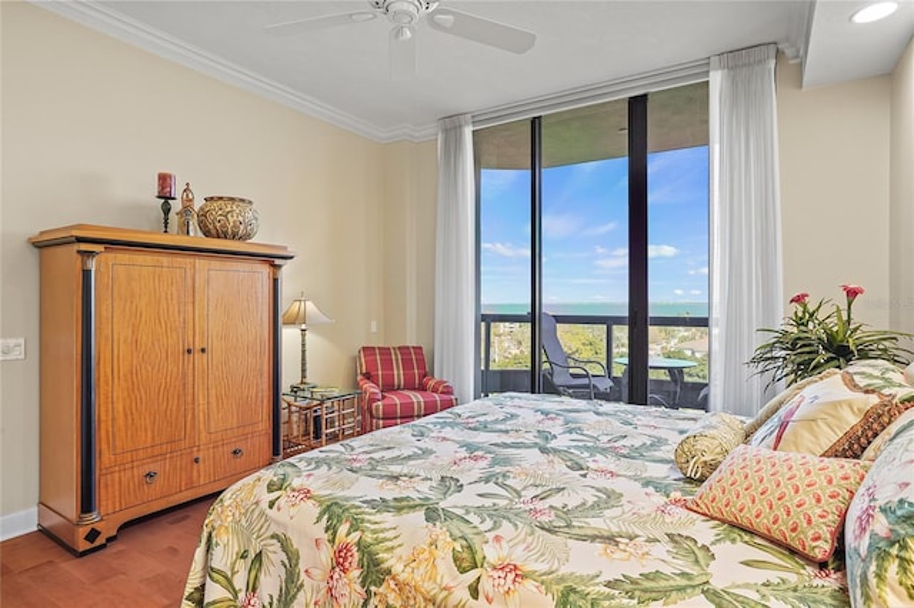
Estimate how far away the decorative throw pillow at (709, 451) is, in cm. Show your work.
Opposite edges: (740, 417), (682, 475)
Real size ≈ 25.9 cm
Size in pixels = √((740 − 682)² + (475 − 417)²) = 82 px
Focal length ≈ 520 px
Depth = focal length × real size ÷ size in pixels = 520 × 25.9 ÷ 82 = 164.2 cm
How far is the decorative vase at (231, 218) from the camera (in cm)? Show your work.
Opposite edges: (196, 218), (258, 218)
Real size ≈ 38.7 cm
Size in pixels = 258 − 196 = 62 px
Depth = focal length × real size ÷ size in pixels = 520 × 38.7 ÷ 62 = 324.6 cm
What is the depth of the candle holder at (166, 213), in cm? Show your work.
Opposite edges: (165, 197), (163, 232)
Real size ≈ 21.5 cm
Size in pixels = √((165 − 163)² + (232 − 197)²) = 35 px
Depth = focal length × real size ÷ size in pixels = 520 × 21.5 ÷ 35 = 319.4 cm
